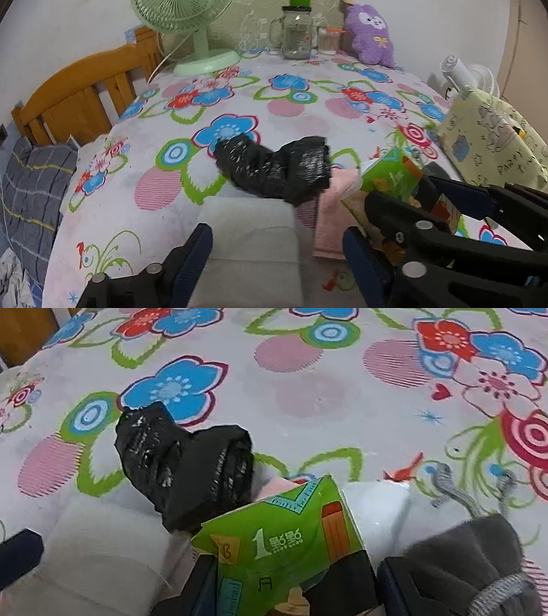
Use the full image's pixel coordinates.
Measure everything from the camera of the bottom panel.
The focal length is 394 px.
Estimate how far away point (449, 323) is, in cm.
32.0
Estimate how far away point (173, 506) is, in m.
0.174
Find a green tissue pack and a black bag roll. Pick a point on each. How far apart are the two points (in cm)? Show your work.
Green tissue pack: at (297, 592), depth ≈ 11.2 cm
Black bag roll: at (189, 471), depth ≈ 17.3 cm
Offset across the image ≈ 6.1 cm
Depth offset = 17.3 - 11.2 = 6.1 cm
Straight-line distance = √(offset across the image² + depth offset²) = √(6.1² + 6.1²) = 8.6 cm
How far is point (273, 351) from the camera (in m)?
0.301
